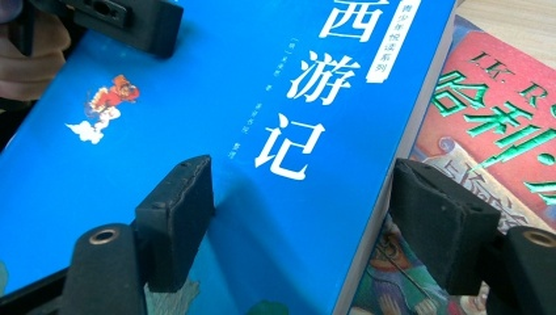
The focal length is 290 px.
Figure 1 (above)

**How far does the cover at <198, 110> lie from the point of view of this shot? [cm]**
11.0 centimetres

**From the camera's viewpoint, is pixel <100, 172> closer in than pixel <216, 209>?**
No

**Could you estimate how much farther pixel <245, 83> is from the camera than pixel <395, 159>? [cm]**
2.7 centimetres

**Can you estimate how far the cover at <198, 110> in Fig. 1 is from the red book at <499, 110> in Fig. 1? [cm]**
12.3 centimetres

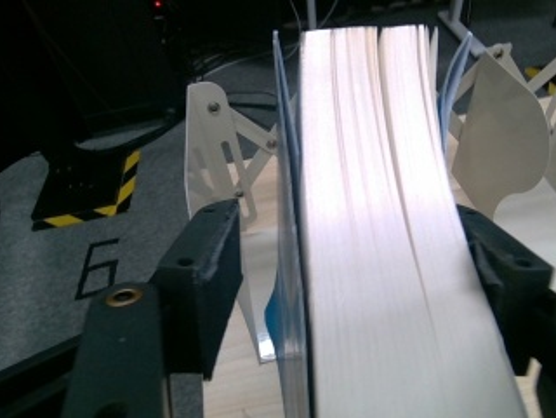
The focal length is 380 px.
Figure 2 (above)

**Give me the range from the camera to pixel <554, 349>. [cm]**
6.4 centimetres

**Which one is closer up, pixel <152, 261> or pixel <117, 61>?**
Pixel <152, 261>

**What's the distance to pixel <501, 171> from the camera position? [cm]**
29.5 centimetres

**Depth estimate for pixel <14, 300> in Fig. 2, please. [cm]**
116.6 centimetres

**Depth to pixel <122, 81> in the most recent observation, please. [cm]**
151.8 centimetres

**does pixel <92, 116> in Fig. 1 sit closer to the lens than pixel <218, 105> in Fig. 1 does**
No

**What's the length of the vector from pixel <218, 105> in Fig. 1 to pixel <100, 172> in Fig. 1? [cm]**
5.4 centimetres

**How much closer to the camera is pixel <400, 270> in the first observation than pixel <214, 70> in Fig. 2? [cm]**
182.9 centimetres

